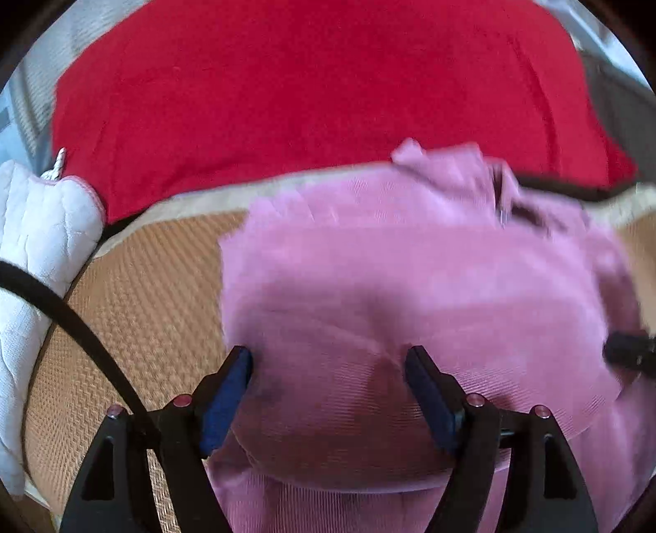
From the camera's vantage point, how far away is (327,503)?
78 millimetres

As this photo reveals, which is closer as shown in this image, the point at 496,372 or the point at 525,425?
the point at 525,425

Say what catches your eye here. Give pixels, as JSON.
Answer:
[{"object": "black cable", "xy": [72, 317]}, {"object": "white quilted cushion", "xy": [34, 230]}, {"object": "tan woven mat", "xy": [154, 288]}, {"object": "pink ribbed garment", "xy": [411, 267]}, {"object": "big red cloth", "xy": [307, 89]}]

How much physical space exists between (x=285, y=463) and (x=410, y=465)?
55mm

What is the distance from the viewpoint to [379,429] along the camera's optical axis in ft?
0.314

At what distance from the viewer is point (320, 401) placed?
0.108m

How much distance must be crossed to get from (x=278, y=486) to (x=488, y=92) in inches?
20.26

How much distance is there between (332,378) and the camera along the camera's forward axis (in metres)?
0.115

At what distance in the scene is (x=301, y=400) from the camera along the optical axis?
4.31 inches

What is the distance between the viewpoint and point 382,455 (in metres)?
0.086

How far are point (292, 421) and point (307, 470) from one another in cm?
2.5

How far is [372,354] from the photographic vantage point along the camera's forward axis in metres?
0.124

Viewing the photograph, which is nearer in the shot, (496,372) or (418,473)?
(418,473)

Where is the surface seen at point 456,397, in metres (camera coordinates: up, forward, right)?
(-0.045, 0.073, 0.045)

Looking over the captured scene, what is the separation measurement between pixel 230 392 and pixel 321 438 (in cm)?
4.6

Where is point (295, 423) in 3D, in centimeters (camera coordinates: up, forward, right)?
(-7.2, 10.2, -1.5)

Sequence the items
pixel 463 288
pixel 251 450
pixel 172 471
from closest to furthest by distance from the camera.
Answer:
pixel 172 471 < pixel 251 450 < pixel 463 288

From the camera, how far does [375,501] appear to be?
3.06 inches
